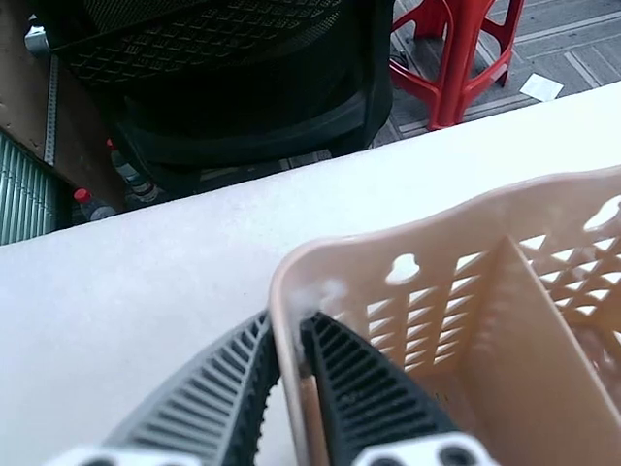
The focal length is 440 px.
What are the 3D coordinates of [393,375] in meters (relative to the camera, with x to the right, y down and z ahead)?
(0.020, 0.032, 0.097)

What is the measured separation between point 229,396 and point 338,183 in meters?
0.24

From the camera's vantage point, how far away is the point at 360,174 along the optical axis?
1.055 feet

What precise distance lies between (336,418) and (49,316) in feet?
0.87

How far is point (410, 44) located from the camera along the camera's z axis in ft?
4.28

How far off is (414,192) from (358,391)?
23.3 centimetres

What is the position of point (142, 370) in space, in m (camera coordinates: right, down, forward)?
(-0.099, 0.088, 0.275)

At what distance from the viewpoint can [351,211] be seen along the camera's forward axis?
310mm

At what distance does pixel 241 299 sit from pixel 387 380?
0.20m

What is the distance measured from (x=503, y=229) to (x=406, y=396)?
0.307 feet

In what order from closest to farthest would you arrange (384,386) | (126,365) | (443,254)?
(384,386) < (443,254) < (126,365)

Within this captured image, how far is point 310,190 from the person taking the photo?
12.52 inches

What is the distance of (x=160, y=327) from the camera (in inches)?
11.22

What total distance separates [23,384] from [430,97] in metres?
1.06

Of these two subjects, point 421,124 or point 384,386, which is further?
point 421,124

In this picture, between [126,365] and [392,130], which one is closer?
[126,365]

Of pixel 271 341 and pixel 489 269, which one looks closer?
pixel 271 341

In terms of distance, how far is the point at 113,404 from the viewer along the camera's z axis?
0.27 meters

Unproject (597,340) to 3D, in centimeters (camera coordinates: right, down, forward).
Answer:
(14.9, 5.6, 22.3)

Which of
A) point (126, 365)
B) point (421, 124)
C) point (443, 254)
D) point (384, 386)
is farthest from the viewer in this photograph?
point (421, 124)

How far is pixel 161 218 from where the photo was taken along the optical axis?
314 millimetres

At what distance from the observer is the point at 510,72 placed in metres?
1.21

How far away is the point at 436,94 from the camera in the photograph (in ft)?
3.57
